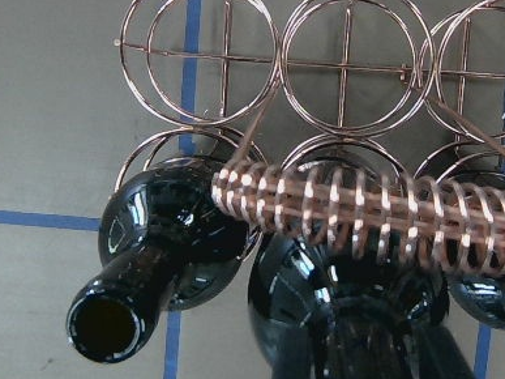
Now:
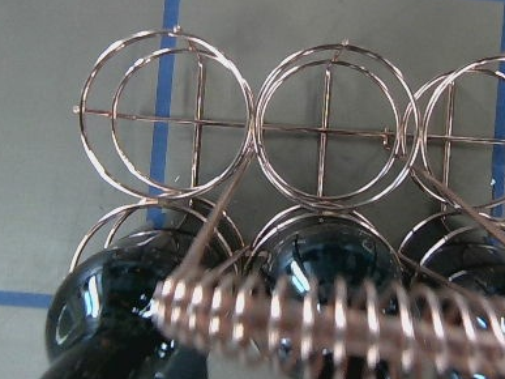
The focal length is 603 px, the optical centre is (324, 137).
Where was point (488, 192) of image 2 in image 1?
[499, 125]
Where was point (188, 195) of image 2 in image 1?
[219, 123]
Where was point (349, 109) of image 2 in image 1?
[368, 45]
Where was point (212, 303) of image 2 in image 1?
[259, 185]
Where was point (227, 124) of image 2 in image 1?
[253, 60]
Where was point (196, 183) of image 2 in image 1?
[225, 114]
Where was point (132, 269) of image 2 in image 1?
[173, 186]
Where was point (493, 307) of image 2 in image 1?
[484, 193]
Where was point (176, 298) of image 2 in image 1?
[230, 181]
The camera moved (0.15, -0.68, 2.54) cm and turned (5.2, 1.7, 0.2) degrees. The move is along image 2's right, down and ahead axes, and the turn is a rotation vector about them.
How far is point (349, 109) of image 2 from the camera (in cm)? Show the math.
In image 1: (368, 45)
Lens distortion: small
Corrected for the turn = (368, 45) rotated by (-5.2, -1.7, -0.2) degrees = (349, 100)
Shift in y = 100 - 109 = -9 px, too small to triangulate
Depth ~ 41.8 cm
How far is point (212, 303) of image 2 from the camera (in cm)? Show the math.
In image 1: (259, 185)
Lens distortion: small
Corrected for the turn = (259, 185) rotated by (-5.2, -1.7, -0.2) degrees = (240, 241)
Shift in y = 241 - 303 = -62 px
Pixels from centre = 241 - 137 = 104 px
Depth = (focal length * move down - pixels from centre * move ahead) / shift = (603 * (-0.68) - 104 * 2.54) / (-62) = (-410.04 - 264.16) / (-62) = -674.2 / (-62) = 10.9 cm
